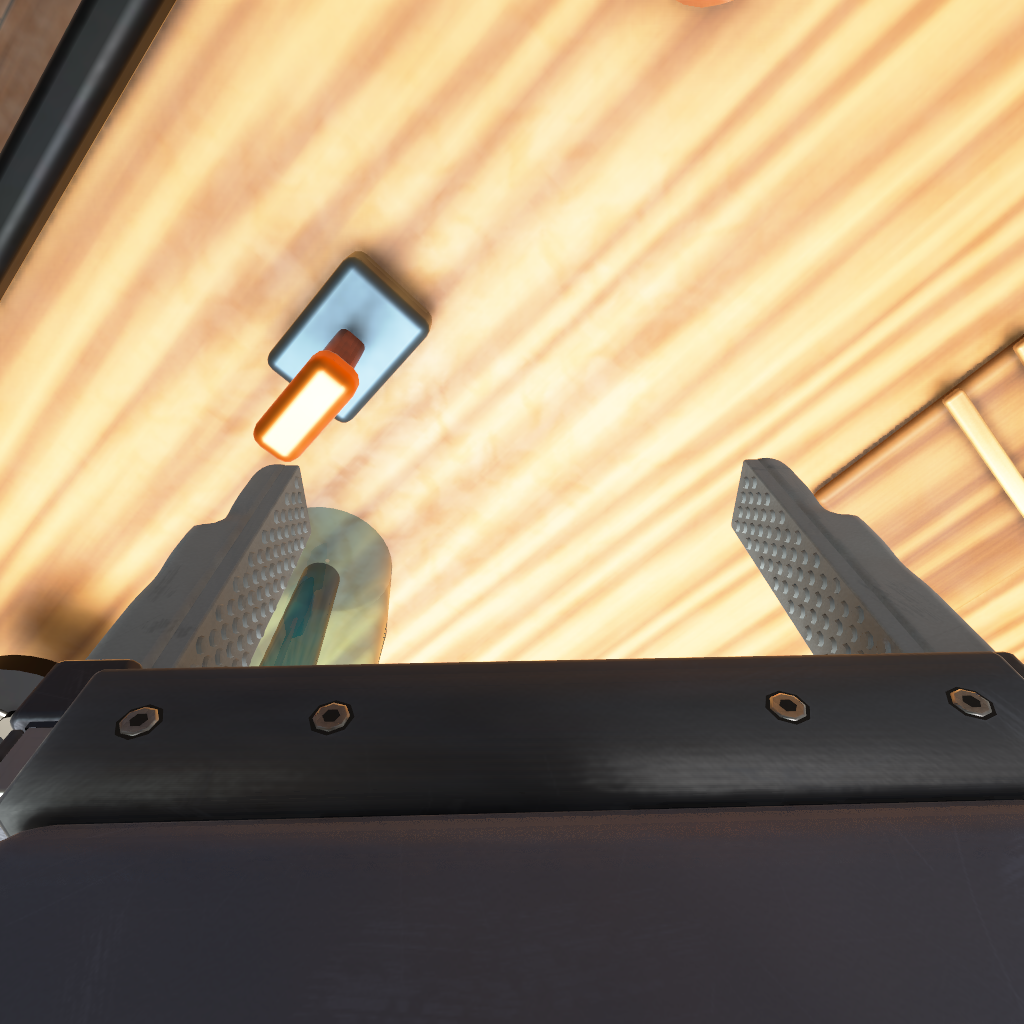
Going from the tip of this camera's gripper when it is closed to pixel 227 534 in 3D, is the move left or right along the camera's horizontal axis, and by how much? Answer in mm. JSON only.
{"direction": "left", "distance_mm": 59}

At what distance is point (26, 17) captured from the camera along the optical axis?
3.427 feet

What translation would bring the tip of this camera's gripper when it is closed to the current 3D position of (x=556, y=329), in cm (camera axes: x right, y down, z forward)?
(2.9, -12.6, 28.9)

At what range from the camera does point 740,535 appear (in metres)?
0.163

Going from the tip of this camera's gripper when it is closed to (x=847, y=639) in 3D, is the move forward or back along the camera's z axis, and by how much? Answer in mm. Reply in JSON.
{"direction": "back", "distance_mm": 52}

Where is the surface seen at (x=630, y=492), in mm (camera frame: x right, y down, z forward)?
(97, -16, 521)

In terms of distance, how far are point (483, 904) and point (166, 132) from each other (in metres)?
0.469

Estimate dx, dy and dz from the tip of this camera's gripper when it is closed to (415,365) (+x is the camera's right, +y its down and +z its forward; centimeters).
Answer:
(-7.3, -10.2, 29.7)

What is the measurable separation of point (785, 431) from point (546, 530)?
0.673 feet

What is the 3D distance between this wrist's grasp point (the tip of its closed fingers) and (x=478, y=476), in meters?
0.345

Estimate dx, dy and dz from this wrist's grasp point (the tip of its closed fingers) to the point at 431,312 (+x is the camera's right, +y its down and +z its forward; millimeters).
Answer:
(-59, -135, 279)

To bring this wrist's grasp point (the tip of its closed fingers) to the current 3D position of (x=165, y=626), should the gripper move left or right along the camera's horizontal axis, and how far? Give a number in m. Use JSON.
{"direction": "left", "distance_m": 0.058}

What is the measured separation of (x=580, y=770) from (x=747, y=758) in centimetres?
1.7

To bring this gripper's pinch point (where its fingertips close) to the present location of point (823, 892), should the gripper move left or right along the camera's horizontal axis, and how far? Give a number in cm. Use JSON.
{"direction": "right", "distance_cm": 2.3}

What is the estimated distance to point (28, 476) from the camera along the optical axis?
1.604 ft

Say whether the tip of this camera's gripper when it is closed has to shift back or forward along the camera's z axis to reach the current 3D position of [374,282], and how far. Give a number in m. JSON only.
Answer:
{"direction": "forward", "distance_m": 0.231}

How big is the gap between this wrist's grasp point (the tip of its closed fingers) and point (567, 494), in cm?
35.8

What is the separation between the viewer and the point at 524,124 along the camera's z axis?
390 millimetres

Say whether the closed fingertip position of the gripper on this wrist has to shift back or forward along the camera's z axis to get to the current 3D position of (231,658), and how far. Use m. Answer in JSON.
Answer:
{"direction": "back", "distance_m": 0.048}

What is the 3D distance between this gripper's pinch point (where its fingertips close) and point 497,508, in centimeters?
35.9
